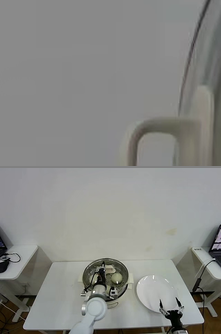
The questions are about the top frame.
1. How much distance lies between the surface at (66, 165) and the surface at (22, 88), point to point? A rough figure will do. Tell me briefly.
Estimated: 12 cm.
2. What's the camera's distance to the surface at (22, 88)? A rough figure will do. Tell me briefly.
The surface at (22, 88) sits about 50 cm away.
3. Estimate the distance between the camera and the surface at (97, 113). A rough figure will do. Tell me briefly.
Its depth is about 51 cm.
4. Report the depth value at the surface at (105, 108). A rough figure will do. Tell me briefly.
Roughly 51 cm.
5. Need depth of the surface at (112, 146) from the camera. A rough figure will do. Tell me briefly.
Roughly 50 cm from the viewpoint.
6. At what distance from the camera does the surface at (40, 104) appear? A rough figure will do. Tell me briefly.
It's roughly 50 cm from the lens.
